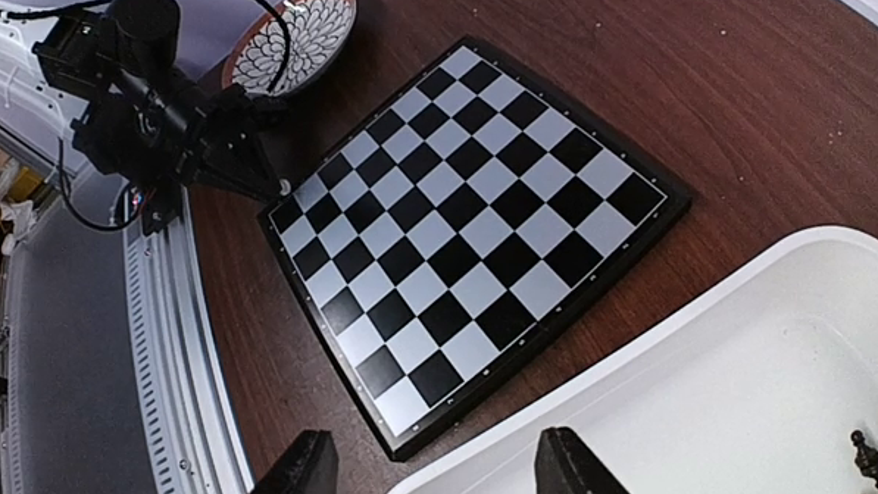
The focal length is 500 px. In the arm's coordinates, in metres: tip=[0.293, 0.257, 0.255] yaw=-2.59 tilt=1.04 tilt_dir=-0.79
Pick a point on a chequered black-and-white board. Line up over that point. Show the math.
Chequered black-and-white board: at (481, 210)
Going straight down, the gripper lands at: (573, 465)
Offset right in the picture ≈ -0.046 m
Offset up in the picture ≈ 0.192 m
Picture right, in the arm's axes = (cos(yaw), sin(yaw)) = (cos(-2.59), sin(-2.59)) = (-0.852, -0.524)
Picture up, in the arm's axes = (-sin(yaw), cos(yaw)) = (0.524, -0.852)
Move = offset right · picture right + offset up · picture up = -0.046 · (-0.852, -0.524) + 0.192 · (0.524, -0.852) = (0.140, -0.139) m
Target = tip + move = (0.293, 0.257) + (0.140, -0.139) = (0.433, 0.118) m
Length of the move = √(0.140² + (-0.139)²) = 0.197 m
Already lined up (within 0.02 m)? 0.197 ≥ 0.02, so no
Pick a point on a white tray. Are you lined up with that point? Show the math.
White tray: at (722, 416)
Going straight down, the gripper lands at: (573, 465)
Offset right in the picture ≈ 0.100 m
Offset up in the picture ≈ 0.014 m
Picture right, in the arm's axes = (cos(yaw), sin(yaw)) = (cos(-2.59), sin(-2.59)) = (-0.852, -0.524)
Picture up, in the arm's axes = (-sin(yaw), cos(yaw)) = (0.524, -0.852)
Move = offset right · picture right + offset up · picture up = 0.100 · (-0.852, -0.524) + 0.014 · (0.524, -0.852) = (-0.078, -0.064) m
Target = tip + move = (0.293, 0.257) + (-0.078, -0.064) = (0.215, 0.193) m
Length of the move = √((-0.078)² + (-0.064)²) = 0.101 m
Lined up (within 0.02 m)? 0.101 ≥ 0.02, so no
